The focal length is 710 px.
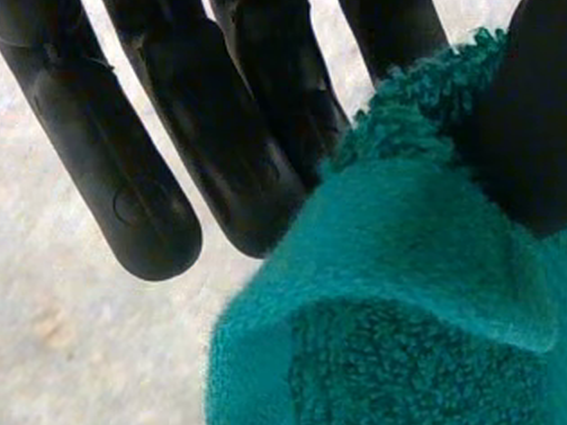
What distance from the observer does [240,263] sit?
2.330 feet

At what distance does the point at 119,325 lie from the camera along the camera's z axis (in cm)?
67.7

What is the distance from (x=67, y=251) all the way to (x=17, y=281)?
0.170 feet

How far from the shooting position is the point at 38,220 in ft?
2.244

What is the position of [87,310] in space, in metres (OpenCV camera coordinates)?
(-0.182, 0.093, 0.674)

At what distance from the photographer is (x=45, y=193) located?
690mm

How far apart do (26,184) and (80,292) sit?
11.4cm

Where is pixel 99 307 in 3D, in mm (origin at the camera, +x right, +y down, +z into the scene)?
(-171, 90, 677)

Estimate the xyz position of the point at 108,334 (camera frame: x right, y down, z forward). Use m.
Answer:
(-0.163, 0.115, 0.673)

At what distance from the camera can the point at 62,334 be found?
2.184 feet

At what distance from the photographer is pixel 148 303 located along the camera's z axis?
68.6 centimetres

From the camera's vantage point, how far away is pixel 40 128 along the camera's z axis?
70.3cm

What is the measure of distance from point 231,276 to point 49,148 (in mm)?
211

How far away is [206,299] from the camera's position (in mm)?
697

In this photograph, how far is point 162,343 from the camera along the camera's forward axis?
68.0 cm
